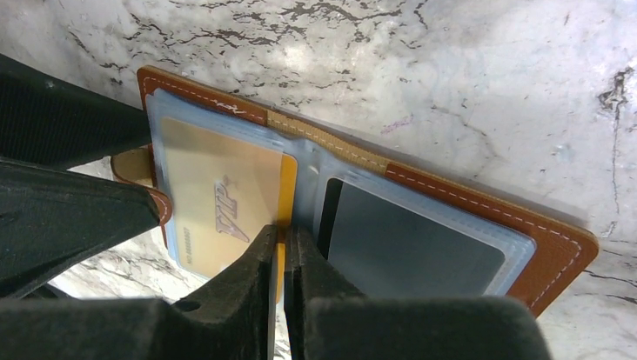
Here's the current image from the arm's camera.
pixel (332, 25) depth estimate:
104 mm
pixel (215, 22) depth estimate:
119 mm
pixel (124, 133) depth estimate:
145 mm
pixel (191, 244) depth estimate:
172 mm
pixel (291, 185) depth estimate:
131 mm
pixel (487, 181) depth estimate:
108 mm
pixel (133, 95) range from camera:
153 mm
